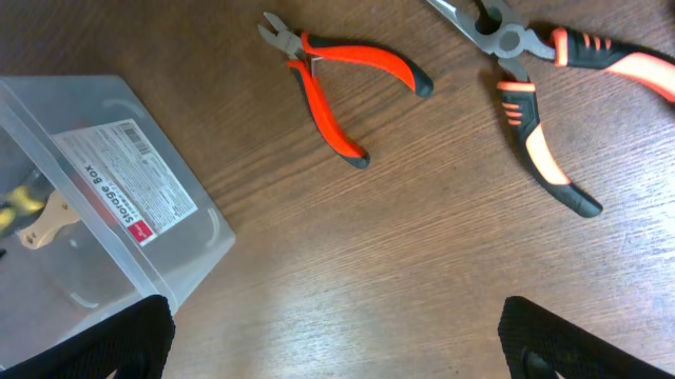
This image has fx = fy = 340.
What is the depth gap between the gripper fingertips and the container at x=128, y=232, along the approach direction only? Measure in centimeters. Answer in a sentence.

Moving straight along its axis, the tool tip reaches the level of the container at x=128, y=232 after 10.6 centimeters.

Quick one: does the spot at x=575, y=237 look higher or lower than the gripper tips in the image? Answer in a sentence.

In the image, the spot at x=575, y=237 appears higher than the gripper tips.

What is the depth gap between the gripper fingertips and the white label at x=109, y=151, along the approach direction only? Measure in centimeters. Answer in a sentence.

Moving straight along its axis, the tool tip reaches the level of the white label at x=109, y=151 after 14.1 centimeters.

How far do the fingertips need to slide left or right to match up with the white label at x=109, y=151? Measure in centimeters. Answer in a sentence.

The arm's lateral step to align the jaws with the white label at x=109, y=151 is 15.0 centimeters to the left.

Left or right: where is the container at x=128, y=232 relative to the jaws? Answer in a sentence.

Relative to the end effector, the container at x=128, y=232 falls on the left.

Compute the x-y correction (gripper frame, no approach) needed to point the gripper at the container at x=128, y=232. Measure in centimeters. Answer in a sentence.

To center the container at x=128, y=232 on the tool axis, the gripper moves 12.7 centimeters to the left and 4.0 centimeters down.

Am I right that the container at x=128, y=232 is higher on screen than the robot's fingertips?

Yes.

